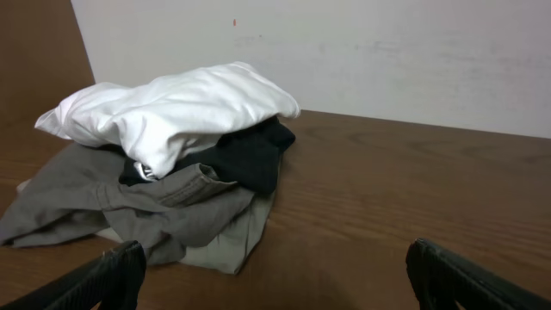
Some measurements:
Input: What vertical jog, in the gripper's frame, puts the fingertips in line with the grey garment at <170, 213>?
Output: Go 8.1 cm down.
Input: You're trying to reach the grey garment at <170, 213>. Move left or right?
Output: The grey garment at <170, 213>? left.
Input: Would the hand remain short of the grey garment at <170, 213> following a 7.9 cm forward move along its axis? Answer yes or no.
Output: yes
